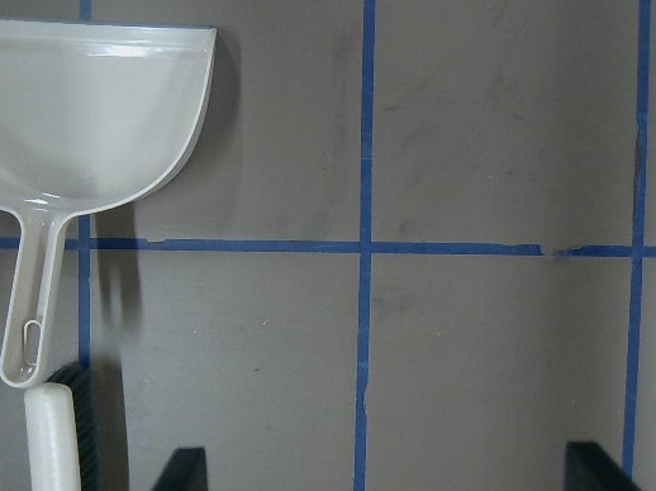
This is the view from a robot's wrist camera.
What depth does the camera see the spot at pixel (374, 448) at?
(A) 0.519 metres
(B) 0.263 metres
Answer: A
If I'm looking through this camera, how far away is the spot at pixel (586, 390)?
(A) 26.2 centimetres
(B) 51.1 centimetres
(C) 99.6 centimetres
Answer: B
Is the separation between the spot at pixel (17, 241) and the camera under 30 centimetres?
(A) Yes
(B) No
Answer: B
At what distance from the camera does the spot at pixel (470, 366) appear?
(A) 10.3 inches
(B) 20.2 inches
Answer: B
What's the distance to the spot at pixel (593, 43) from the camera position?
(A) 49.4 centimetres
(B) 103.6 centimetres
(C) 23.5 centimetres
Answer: A
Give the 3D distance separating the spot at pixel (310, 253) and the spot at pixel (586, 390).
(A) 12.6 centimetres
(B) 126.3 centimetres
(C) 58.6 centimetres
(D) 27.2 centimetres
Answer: D
